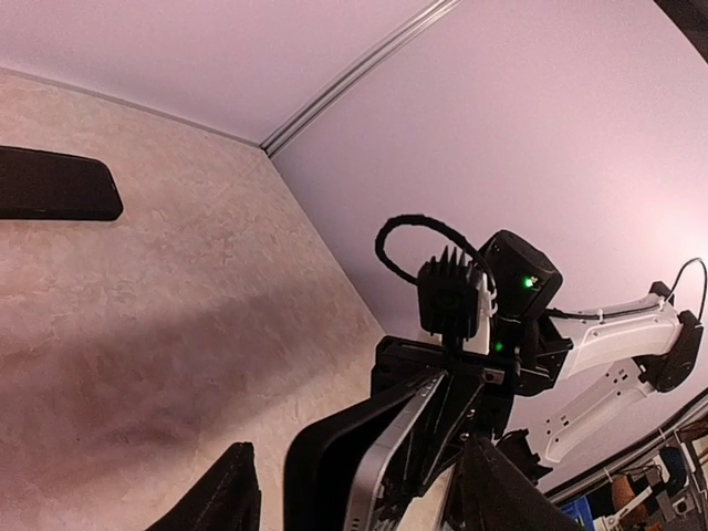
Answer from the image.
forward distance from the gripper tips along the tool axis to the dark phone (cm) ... 20.0
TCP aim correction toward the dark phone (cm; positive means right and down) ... -26.5, -3.7
